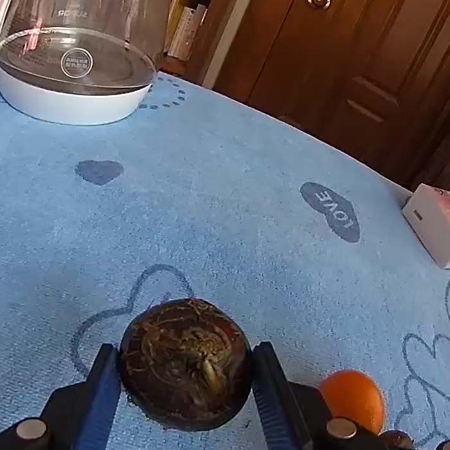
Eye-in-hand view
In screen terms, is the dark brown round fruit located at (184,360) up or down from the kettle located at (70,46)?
Down.

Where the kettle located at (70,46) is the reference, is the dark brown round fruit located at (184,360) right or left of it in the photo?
Right.

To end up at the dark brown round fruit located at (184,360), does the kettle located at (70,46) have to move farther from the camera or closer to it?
Closer.

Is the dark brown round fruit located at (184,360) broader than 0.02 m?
Yes.

